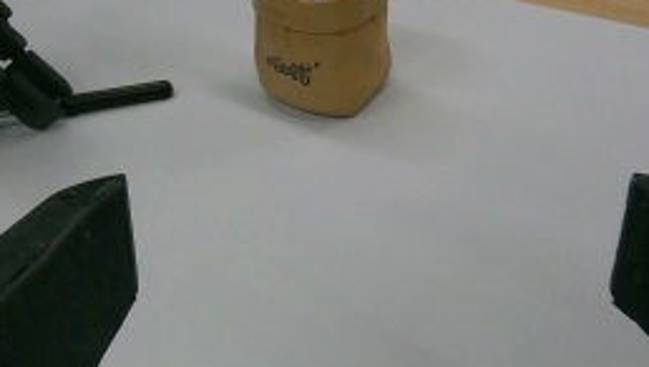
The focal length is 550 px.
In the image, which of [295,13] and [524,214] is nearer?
[524,214]

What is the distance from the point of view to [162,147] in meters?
0.328

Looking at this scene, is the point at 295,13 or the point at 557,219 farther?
the point at 295,13

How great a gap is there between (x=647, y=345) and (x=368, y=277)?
0.111 m

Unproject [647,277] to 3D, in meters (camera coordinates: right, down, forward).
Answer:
(0.053, 0.015, 0.089)

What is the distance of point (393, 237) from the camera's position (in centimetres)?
25.9

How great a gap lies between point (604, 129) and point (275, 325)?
20.8cm

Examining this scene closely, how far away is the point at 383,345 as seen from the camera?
21.9 centimetres

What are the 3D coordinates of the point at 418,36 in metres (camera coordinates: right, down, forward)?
(0.069, -0.107, 0.395)

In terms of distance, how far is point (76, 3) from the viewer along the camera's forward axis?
1.639 ft

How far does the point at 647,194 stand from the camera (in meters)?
0.087

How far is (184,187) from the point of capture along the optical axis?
0.983ft

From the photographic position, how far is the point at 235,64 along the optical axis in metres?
0.391

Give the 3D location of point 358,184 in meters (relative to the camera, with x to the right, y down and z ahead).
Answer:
(0.018, 0.000, 0.287)

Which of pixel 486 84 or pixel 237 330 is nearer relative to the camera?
pixel 237 330

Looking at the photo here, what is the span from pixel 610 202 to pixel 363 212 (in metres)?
0.118

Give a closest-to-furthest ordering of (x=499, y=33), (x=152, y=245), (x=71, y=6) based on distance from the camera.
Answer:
(x=152, y=245) → (x=499, y=33) → (x=71, y=6)

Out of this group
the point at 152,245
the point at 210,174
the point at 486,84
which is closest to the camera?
the point at 152,245

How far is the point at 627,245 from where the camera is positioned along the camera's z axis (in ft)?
0.305

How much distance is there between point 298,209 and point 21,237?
0.687 ft

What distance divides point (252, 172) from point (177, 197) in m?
0.043

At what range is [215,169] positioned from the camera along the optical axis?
1.010 feet

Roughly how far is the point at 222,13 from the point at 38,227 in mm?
412
